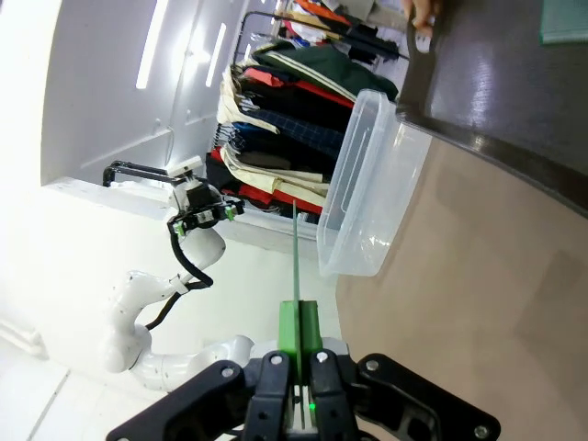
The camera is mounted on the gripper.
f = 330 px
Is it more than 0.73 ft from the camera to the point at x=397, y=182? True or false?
true
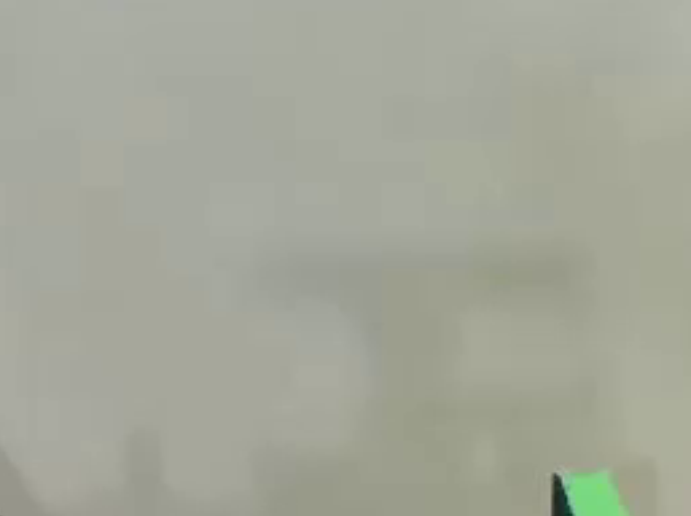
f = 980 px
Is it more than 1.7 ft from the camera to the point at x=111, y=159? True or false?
false
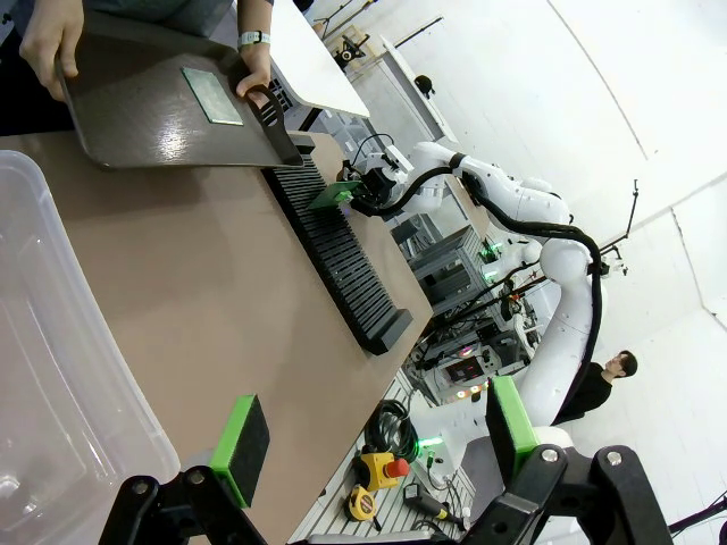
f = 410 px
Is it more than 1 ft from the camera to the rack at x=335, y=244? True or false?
true
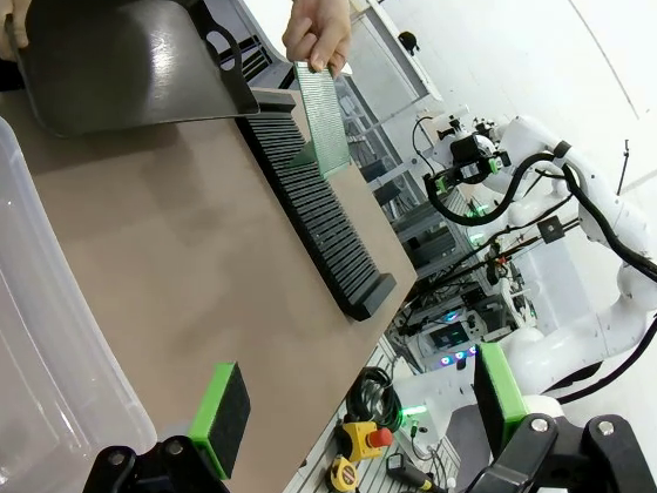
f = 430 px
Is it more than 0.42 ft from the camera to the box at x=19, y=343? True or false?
true
